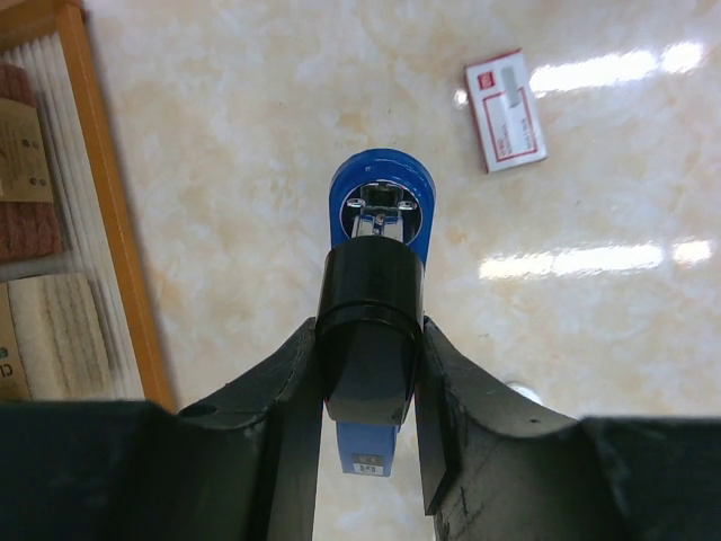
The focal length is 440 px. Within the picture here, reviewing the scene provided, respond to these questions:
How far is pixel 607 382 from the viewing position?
11.85 inches

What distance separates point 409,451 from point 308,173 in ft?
0.74

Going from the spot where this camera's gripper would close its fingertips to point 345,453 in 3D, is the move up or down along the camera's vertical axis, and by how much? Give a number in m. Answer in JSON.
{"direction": "down", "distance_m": 0.049}

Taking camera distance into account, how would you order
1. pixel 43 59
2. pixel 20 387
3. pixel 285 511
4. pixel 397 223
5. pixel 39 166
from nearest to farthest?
1. pixel 285 511
2. pixel 397 223
3. pixel 20 387
4. pixel 39 166
5. pixel 43 59

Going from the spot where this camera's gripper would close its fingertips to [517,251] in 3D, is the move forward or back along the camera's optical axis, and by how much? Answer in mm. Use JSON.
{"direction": "forward", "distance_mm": 156}

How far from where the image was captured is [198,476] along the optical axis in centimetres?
5.1

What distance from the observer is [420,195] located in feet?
0.48

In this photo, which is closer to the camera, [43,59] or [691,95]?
[691,95]

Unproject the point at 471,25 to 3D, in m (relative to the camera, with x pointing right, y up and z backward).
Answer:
(0.072, 0.168, -0.298)

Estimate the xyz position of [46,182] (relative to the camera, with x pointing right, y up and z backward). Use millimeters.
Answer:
(-256, 71, -348)

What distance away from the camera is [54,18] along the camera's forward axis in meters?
0.34

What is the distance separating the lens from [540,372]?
1.015 ft

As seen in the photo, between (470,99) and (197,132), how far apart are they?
8.27 inches

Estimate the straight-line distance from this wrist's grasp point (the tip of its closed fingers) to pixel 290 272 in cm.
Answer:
20.2

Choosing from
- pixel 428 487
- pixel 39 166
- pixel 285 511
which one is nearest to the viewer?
pixel 285 511

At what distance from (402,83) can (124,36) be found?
0.763 feet

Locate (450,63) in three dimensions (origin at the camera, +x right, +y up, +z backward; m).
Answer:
(0.058, 0.144, -0.303)

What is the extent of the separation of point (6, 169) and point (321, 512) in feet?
1.16

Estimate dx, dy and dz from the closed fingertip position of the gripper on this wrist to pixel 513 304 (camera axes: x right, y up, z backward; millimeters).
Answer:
(102, -5, -160)

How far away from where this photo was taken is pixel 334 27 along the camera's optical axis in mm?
317

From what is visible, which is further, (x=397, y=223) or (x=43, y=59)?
(x=43, y=59)

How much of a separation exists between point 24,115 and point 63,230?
0.09 m

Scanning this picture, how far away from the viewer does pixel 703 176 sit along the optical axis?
0.912 ft

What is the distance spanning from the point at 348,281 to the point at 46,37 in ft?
1.36

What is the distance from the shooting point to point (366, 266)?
11.2cm

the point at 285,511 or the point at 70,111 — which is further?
the point at 70,111

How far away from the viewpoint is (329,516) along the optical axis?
35.3cm
